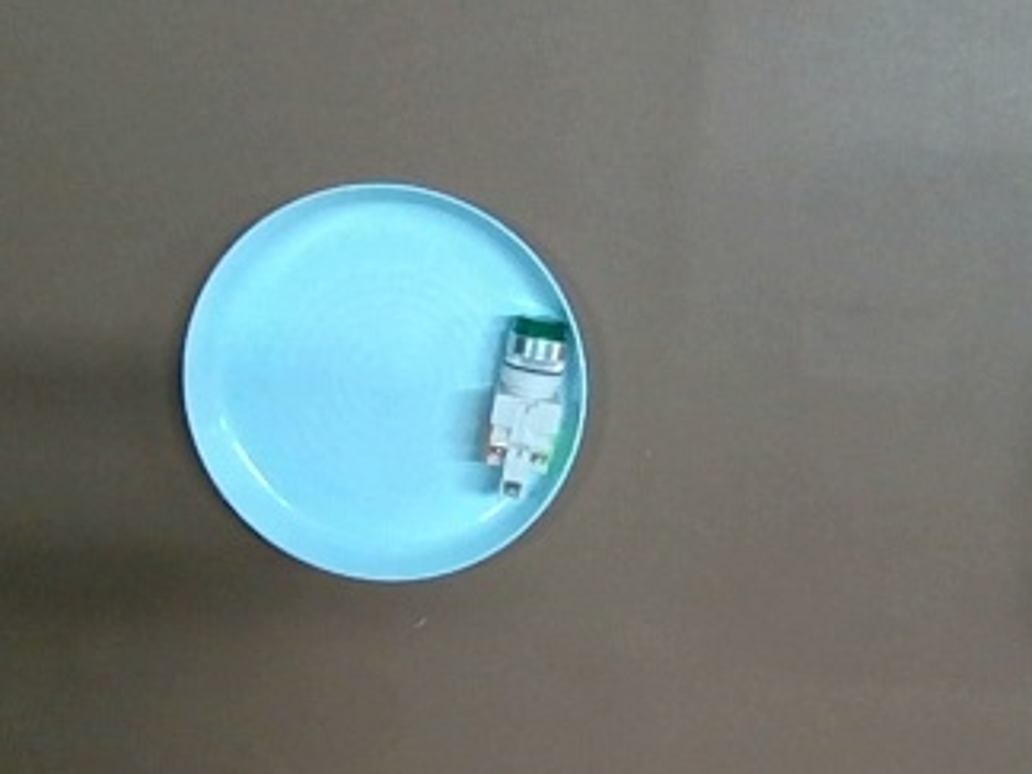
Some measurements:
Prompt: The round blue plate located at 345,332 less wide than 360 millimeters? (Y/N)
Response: Y.

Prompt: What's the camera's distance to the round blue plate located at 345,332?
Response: Its depth is about 573 millimeters.

